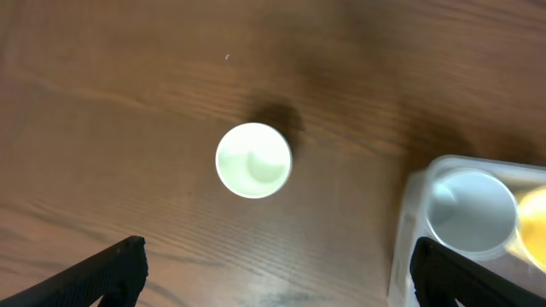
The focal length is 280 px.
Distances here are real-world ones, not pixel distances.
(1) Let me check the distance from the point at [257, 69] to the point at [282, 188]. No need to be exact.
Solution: The actual distance between the point at [257, 69] and the point at [282, 188] is close to 16cm.
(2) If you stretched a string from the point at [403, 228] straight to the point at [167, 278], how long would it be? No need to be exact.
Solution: The distance from the point at [403, 228] to the point at [167, 278] is 31cm.
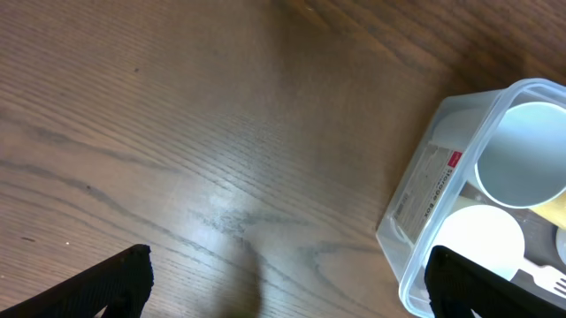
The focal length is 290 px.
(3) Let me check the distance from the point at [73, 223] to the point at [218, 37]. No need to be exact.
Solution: The actual distance between the point at [73, 223] and the point at [218, 37] is close to 24cm.
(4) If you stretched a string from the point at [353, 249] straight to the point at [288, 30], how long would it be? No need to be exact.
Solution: The distance from the point at [353, 249] to the point at [288, 30] is 23cm.
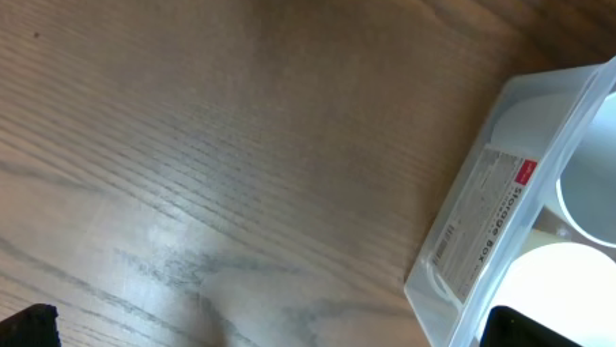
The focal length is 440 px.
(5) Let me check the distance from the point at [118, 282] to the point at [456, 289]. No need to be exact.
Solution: The actual distance between the point at [118, 282] and the point at [456, 289] is close to 21cm.
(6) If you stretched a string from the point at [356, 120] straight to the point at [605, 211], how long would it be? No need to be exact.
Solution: The distance from the point at [356, 120] to the point at [605, 211] is 14cm.
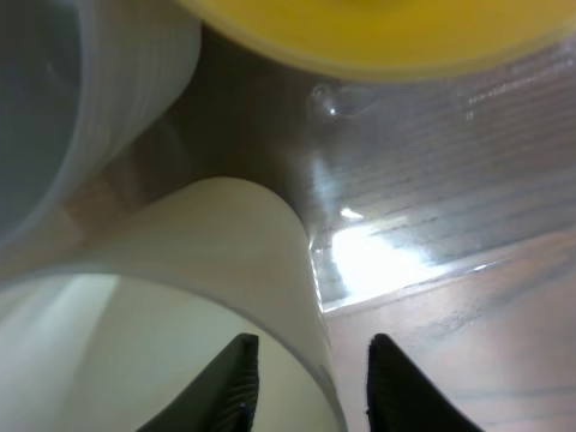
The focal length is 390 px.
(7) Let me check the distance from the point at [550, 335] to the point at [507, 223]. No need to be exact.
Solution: The actual distance between the point at [550, 335] and the point at [507, 223] is close to 6cm.
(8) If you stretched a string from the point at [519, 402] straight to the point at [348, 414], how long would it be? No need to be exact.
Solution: The distance from the point at [519, 402] to the point at [348, 414] is 8cm.
